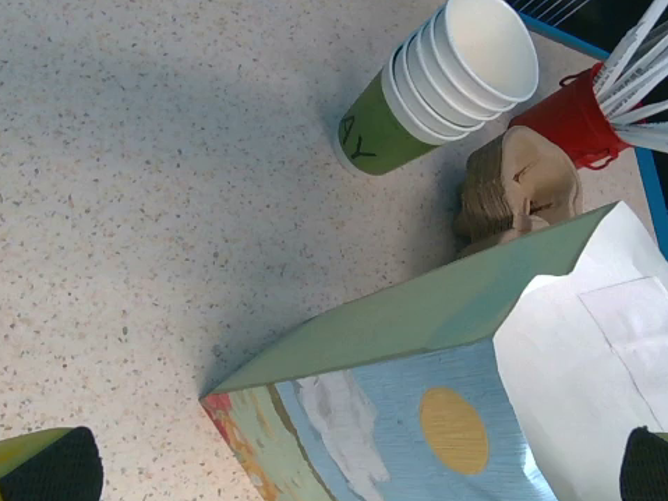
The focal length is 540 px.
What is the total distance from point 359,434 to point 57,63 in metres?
0.339

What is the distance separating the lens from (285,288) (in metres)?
0.432

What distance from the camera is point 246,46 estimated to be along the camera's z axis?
480 mm

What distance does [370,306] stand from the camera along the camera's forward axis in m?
0.309

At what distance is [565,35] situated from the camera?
0.800 meters

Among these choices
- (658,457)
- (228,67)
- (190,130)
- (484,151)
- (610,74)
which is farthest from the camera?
(610,74)

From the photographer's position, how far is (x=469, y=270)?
0.249 meters

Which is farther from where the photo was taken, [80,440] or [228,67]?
[228,67]

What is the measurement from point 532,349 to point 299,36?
14.45 inches

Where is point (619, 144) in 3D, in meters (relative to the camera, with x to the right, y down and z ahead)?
(0.296, -0.109, 0.549)

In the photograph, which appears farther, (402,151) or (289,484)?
(402,151)

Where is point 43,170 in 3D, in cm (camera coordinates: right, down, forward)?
(-19.3, -5.3, 36.6)

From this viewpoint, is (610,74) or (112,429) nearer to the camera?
(112,429)

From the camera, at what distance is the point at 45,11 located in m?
0.397

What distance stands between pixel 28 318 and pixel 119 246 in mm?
72

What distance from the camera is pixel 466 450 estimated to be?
17.3 cm

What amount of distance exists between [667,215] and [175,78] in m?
0.736

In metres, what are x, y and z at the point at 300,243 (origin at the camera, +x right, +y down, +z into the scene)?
(-0.027, -0.006, 0.451)

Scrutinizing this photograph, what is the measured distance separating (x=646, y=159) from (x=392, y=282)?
0.566 m

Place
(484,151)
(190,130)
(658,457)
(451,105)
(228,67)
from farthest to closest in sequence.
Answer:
1. (484,151)
2. (228,67)
3. (190,130)
4. (451,105)
5. (658,457)

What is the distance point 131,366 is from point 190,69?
240mm

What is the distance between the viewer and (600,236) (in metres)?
0.215

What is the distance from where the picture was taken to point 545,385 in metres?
0.300
